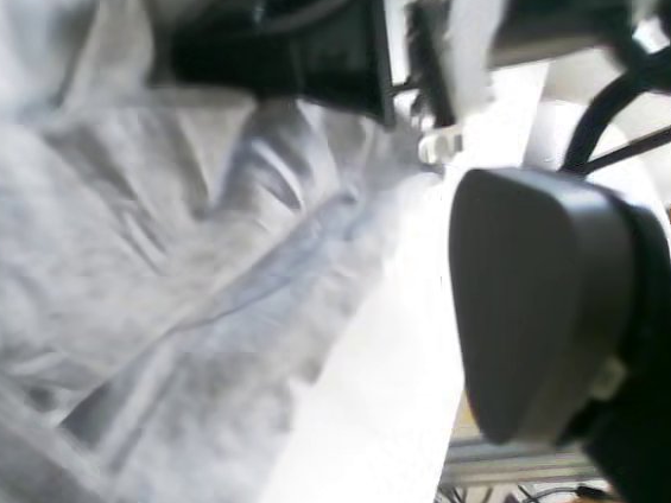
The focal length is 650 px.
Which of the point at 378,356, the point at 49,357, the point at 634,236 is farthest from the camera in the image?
the point at 378,356

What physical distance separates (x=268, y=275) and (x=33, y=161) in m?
0.09

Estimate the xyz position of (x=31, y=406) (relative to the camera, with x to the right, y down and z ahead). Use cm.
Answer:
(-8.3, 4.3, 16.5)

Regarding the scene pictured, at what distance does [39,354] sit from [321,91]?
0.13m

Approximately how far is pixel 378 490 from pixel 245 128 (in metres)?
0.14

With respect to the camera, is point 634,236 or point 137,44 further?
point 137,44

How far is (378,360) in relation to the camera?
0.26 m

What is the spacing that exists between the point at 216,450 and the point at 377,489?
0.234 ft

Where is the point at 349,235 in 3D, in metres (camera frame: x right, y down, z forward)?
(0.004, -0.006, 0.267)

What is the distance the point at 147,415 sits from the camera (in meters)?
0.19

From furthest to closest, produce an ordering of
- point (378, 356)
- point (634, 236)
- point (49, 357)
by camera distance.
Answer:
point (378, 356) → point (49, 357) → point (634, 236)

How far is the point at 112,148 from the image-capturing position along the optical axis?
0.20 m

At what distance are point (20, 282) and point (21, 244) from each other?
0.01 metres

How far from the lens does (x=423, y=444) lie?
0.874 ft

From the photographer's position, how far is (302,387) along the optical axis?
0.23 m

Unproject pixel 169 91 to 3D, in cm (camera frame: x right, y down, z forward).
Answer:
(-5.9, -5.6, 22.2)

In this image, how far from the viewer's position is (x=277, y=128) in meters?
0.25

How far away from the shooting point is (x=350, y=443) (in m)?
0.24

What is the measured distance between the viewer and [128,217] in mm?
199

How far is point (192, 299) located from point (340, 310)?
2.56 inches

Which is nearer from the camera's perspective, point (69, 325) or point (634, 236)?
point (634, 236)

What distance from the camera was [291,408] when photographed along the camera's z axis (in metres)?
0.23
